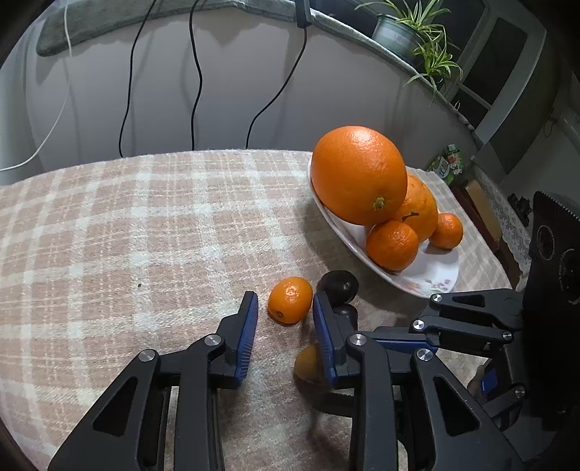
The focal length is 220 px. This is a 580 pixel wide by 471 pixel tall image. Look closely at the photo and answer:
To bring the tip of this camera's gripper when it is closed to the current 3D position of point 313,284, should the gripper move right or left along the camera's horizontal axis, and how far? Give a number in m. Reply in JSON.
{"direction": "right", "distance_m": 0.019}

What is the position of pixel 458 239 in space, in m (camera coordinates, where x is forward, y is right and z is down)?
(0.169, 0.167, -0.001)

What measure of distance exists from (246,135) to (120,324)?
1.302ft

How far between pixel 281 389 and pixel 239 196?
143mm

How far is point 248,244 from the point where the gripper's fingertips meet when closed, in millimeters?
46

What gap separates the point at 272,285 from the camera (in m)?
0.139

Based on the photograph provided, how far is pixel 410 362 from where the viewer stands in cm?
6.5

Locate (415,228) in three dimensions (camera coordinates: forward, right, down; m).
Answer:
(0.154, 0.102, -0.010)

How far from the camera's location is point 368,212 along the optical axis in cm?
12.1

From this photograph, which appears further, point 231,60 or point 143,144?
point 143,144

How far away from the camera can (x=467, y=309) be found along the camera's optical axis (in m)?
0.097

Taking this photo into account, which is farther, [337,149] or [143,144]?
[143,144]

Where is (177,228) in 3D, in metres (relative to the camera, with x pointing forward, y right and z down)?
(0.138, -0.073, -0.008)

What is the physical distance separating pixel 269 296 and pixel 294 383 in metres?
0.053

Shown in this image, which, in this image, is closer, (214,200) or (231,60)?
(214,200)

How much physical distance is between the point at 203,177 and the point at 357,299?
0.157 meters

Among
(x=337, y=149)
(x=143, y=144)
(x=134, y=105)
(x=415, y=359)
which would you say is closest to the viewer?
(x=415, y=359)

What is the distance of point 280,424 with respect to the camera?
0.289 ft

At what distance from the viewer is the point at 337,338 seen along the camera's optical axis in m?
0.080

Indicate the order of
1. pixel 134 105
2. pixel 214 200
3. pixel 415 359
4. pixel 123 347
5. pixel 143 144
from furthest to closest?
pixel 143 144
pixel 134 105
pixel 214 200
pixel 123 347
pixel 415 359

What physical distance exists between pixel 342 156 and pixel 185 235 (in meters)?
0.110

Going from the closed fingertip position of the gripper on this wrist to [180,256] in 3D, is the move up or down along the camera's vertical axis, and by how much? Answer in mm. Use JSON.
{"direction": "up", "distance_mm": 25}

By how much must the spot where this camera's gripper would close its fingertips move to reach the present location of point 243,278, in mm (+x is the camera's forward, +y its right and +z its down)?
(5, -26, -12)

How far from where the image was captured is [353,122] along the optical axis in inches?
18.04

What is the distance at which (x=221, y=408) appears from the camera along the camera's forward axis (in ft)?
0.281

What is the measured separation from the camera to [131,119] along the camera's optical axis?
262 mm
